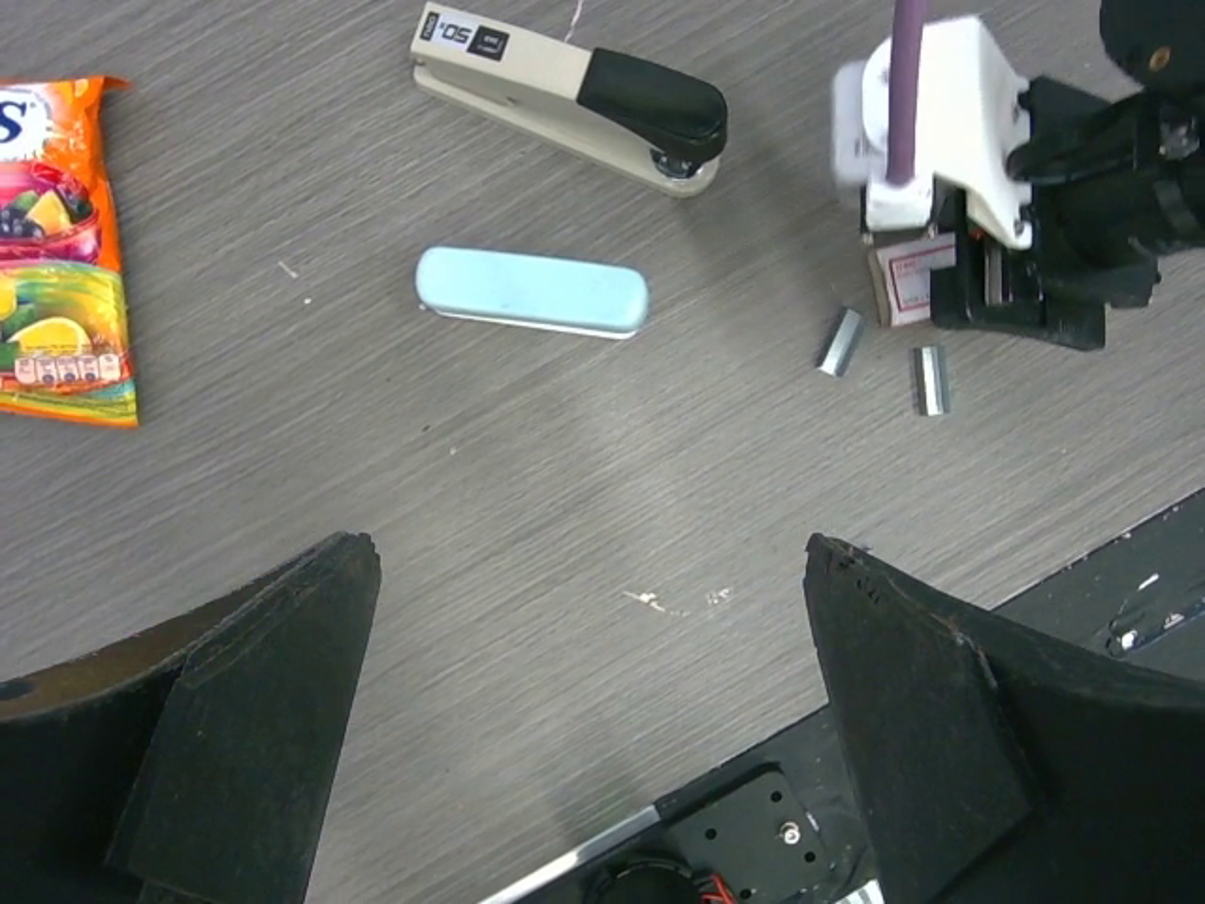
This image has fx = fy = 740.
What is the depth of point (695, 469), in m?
0.38
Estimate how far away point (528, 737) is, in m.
0.39
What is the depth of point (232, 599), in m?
0.10
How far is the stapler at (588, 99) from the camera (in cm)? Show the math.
Real span ≈ 14.6 cm
Edges: (414, 32), (721, 151)
Span in pixels = √((721 − 414)² + (151 − 32)²) = 329 px
Depth = focal length × real span ÷ span in pixels = 740 × 14.6 ÷ 329 = 32.8 cm
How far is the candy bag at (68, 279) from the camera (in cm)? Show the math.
Real span ≈ 15.1 cm
Edges: (68, 81), (68, 420)
Span in pixels = 420 − 81 = 339 px
Depth = focal length × real span ÷ span in pixels = 740 × 15.1 ÷ 339 = 33.0 cm
